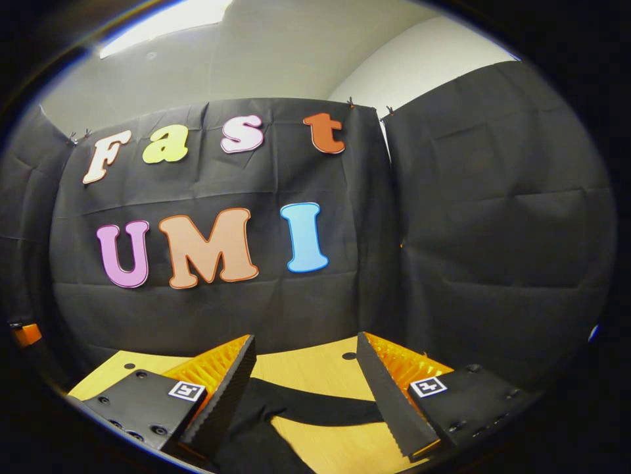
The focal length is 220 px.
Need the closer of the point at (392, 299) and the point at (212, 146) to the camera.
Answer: The point at (212, 146)
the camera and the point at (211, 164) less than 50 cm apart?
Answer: No
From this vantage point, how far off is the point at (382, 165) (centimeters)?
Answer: About 114.6 cm
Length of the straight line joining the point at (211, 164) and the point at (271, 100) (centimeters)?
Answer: About 57.3 cm
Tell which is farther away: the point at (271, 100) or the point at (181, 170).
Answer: The point at (271, 100)
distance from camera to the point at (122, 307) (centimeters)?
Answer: About 57.7 cm
